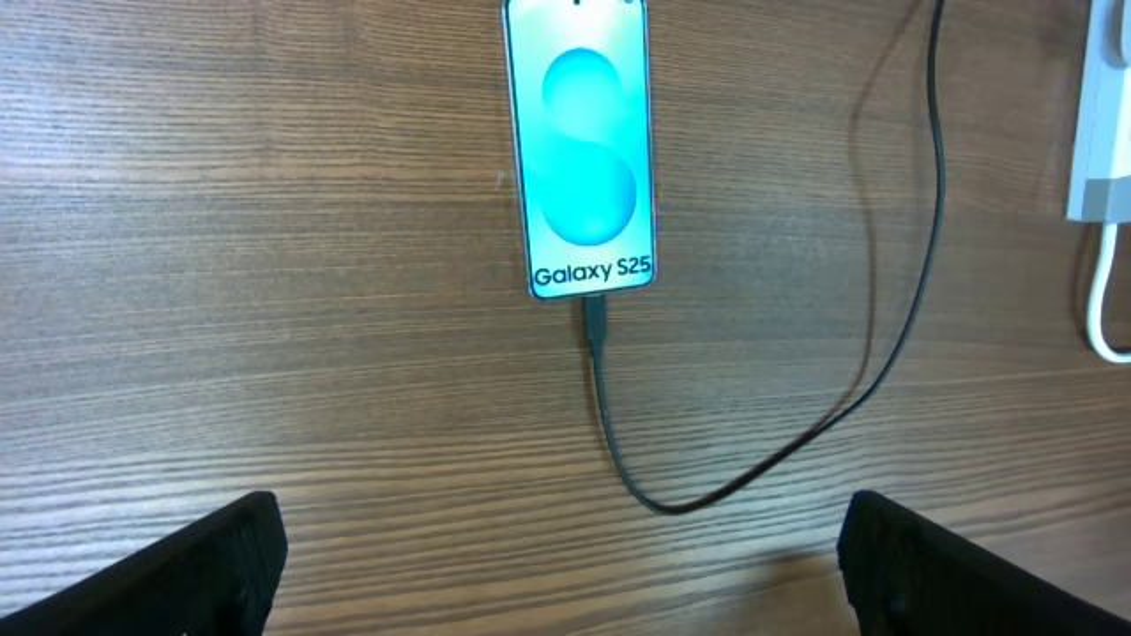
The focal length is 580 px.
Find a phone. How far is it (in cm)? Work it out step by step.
Position in the image: (575, 37)
Edges: (517, 150), (651, 144)
Size in the image = √((651 − 517)² + (150 − 144)²) = 134 px
True size ≈ 6.9 cm
Depth = focal length × true size ÷ size in the image = 580 × 6.9 ÷ 134 = 29.9 cm
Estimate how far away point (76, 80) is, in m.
0.227
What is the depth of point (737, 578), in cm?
39.2
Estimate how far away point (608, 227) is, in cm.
29.7
